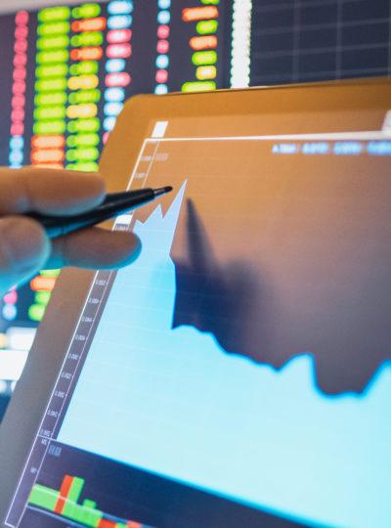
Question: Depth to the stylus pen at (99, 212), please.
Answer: Approx. 31.7 centimetres

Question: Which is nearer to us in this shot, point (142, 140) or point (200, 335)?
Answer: Point (200, 335)

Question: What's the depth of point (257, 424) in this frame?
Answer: Approx. 29.2 centimetres

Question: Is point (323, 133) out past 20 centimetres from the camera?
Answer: Yes

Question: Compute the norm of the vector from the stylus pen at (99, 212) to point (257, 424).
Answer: Approx. 10.0 centimetres

